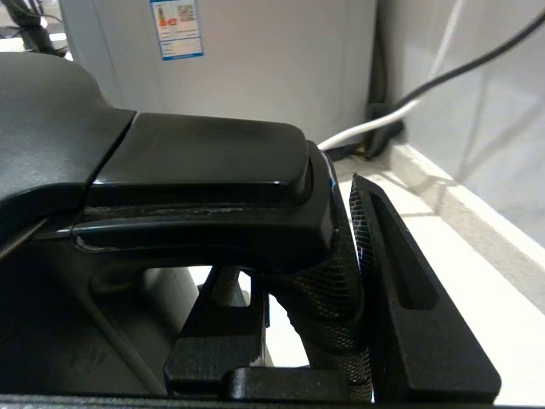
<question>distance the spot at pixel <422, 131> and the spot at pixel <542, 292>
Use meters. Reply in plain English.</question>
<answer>The Euclidean distance from the spot at pixel <422, 131> to the spot at pixel <542, 292> measures 0.233 m.</answer>
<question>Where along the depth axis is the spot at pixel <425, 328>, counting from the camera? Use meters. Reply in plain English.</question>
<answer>From the viewpoint of this photo, the spot at pixel <425, 328> is 0.070 m away.</answer>
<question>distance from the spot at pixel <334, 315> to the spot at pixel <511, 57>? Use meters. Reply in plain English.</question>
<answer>The spot at pixel <334, 315> and the spot at pixel <511, 57> are 0.346 m apart.</answer>
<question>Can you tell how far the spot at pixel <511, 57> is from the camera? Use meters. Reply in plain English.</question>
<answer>The camera sees the spot at pixel <511, 57> at a depth of 0.319 m.</answer>
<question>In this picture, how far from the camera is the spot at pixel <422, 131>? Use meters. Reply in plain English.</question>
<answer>The depth of the spot at pixel <422, 131> is 0.468 m.</answer>
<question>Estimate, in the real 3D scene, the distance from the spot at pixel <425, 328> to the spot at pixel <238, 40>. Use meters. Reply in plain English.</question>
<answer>Straight-line distance, the spot at pixel <425, 328> to the spot at pixel <238, 40>: 0.399 m.</answer>
